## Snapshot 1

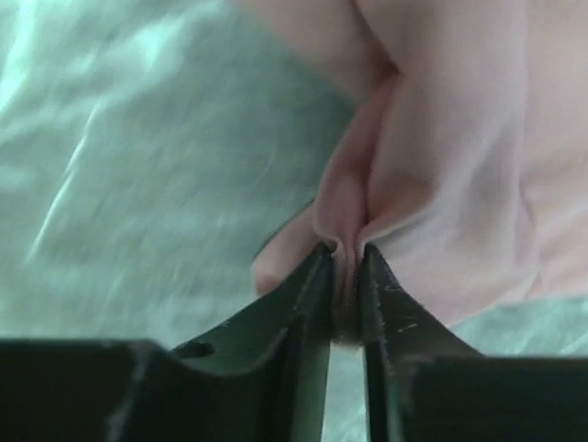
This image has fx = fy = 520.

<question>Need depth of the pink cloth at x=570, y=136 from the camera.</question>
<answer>Estimated at 18.5cm.</answer>
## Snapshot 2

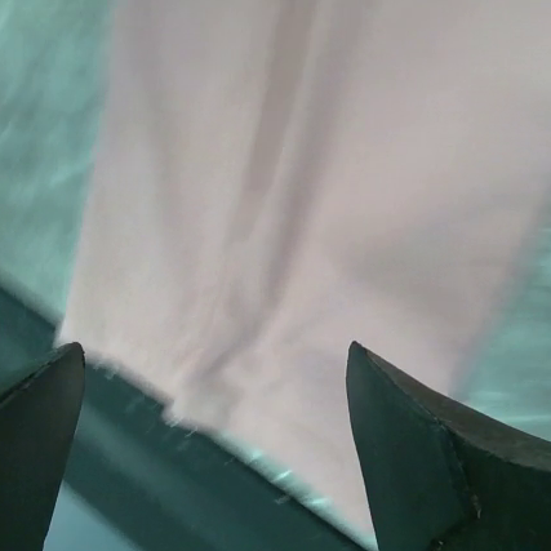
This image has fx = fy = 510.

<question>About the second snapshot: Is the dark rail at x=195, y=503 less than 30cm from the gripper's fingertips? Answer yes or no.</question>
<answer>yes</answer>
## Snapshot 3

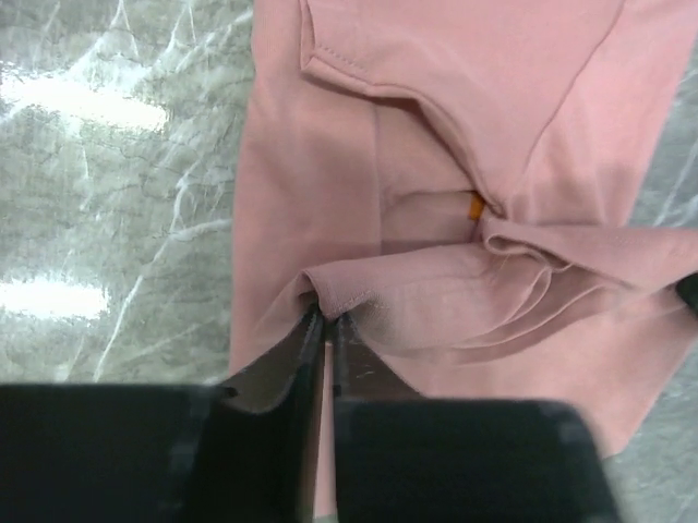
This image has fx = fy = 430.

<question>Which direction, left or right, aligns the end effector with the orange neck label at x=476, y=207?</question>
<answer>Right for the orange neck label at x=476, y=207.</answer>
